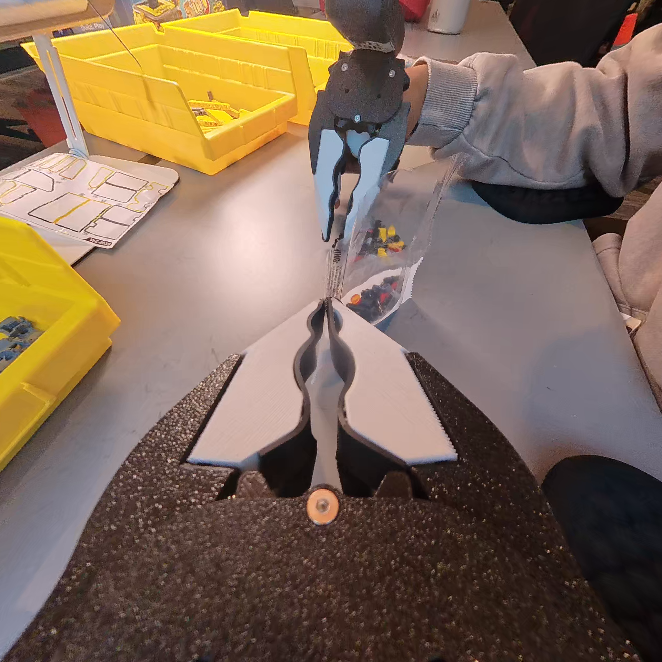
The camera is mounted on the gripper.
<question>From where this photo was taken, how far away is the surface at x=208, y=282?
[a] 272 millimeters [b] 529 millimeters [c] 1030 millimeters</question>
<answer>[a]</answer>
<question>How much distance separates the camera from the grey desk located at x=200, y=272?
[a] 621 millimeters [b] 416 millimeters [c] 279 millimeters</question>
<answer>[c]</answer>
<question>The surface at x=407, y=41 closer than the surface at x=127, y=333?
[a] No [b] Yes</question>
<answer>[a]</answer>
<question>Say the depth of the surface at x=332, y=476.
[a] 347 millimeters [b] 177 millimeters</question>
<answer>[b]</answer>
